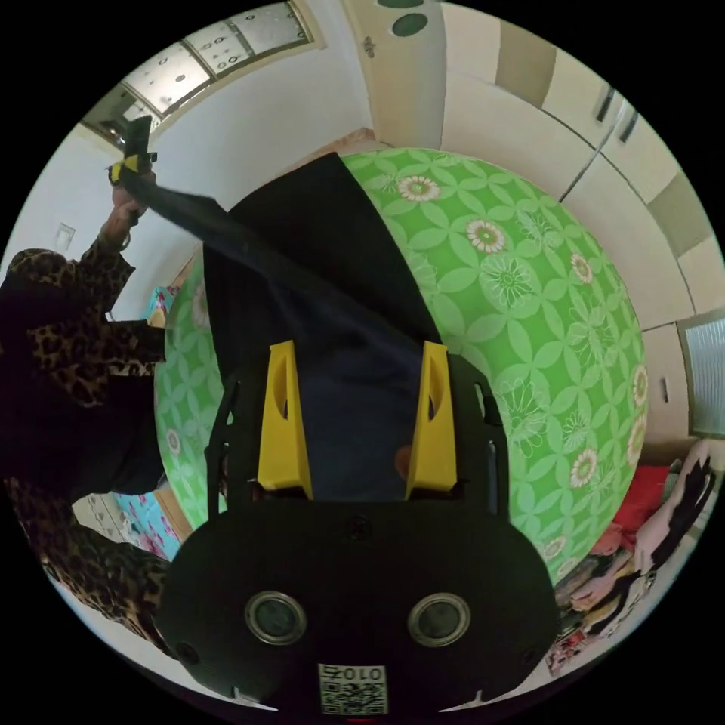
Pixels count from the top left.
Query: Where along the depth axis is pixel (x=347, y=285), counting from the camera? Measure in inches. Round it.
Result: around 10 inches
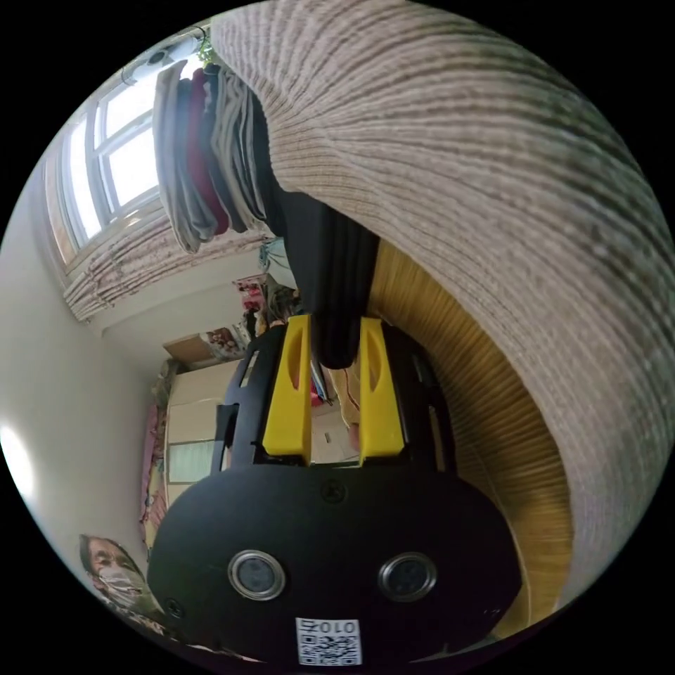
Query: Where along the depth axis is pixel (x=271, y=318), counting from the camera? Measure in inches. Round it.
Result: around 65 inches
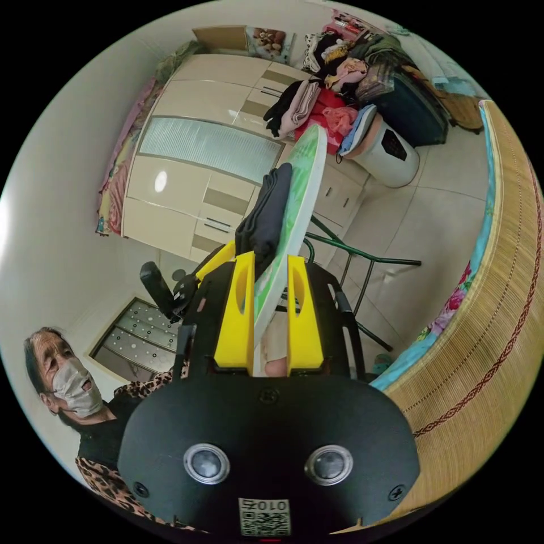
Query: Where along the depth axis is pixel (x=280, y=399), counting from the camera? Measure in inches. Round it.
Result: around 2 inches
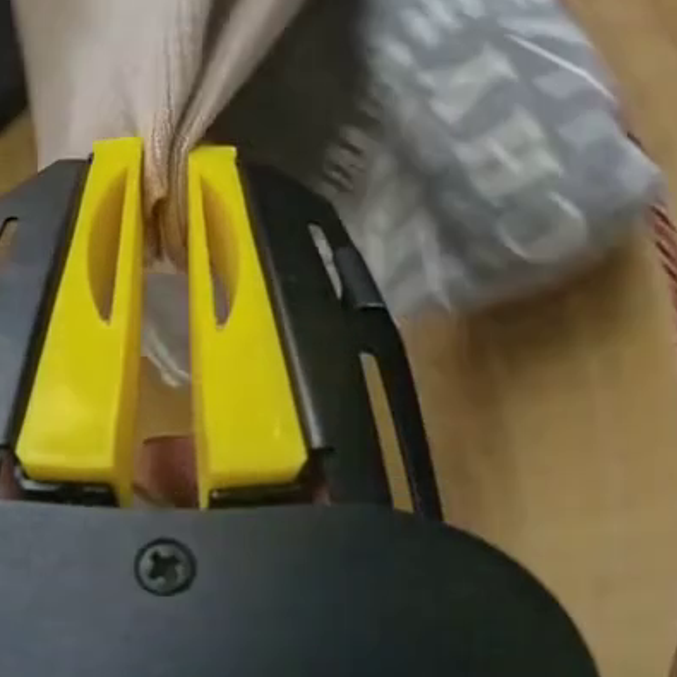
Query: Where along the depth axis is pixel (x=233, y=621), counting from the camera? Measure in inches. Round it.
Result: around 2 inches
